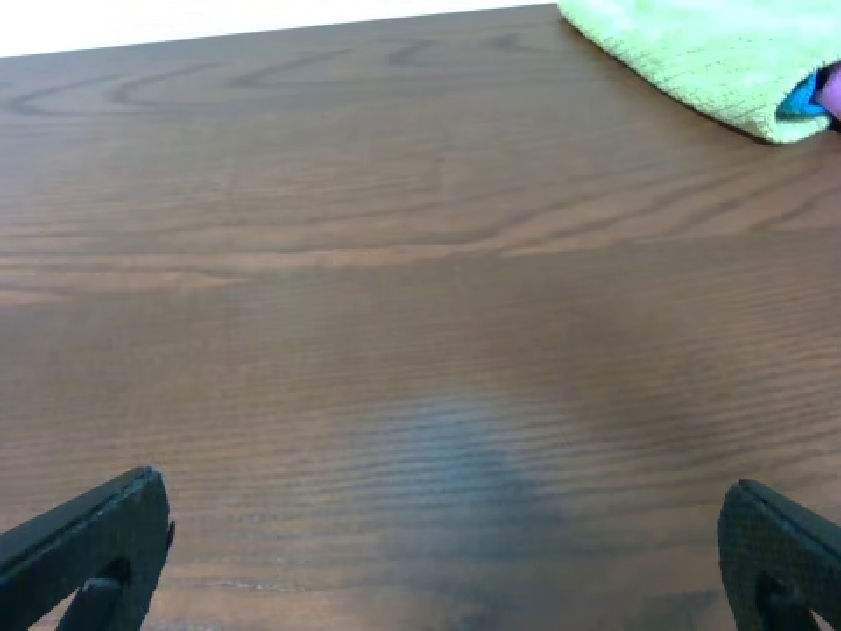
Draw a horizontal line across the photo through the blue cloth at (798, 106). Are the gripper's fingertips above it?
No.
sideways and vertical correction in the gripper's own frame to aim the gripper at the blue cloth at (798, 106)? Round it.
The gripper should go 23 centimetres to the right and 4 centimetres up.
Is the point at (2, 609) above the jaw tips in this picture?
No.
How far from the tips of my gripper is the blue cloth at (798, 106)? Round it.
39 centimetres from the fingertips.
